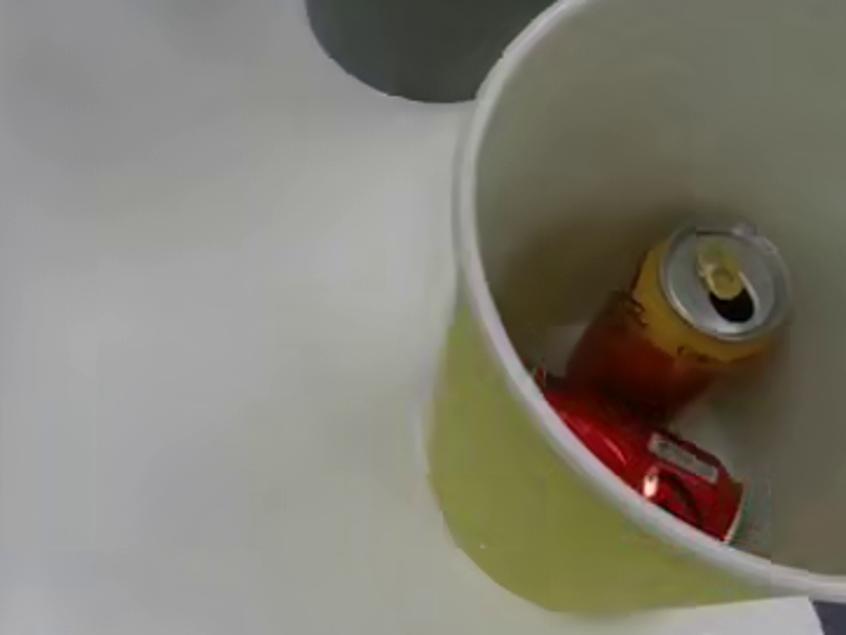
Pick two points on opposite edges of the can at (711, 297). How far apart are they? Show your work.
Real span ≈ 9.4 cm
Endpoints: (626, 402), (763, 235)
Span in pixels = √((763 − 626)² + (402 − 235)²) = 216 px
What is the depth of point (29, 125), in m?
0.538
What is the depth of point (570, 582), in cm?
36.5
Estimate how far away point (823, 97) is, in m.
0.328
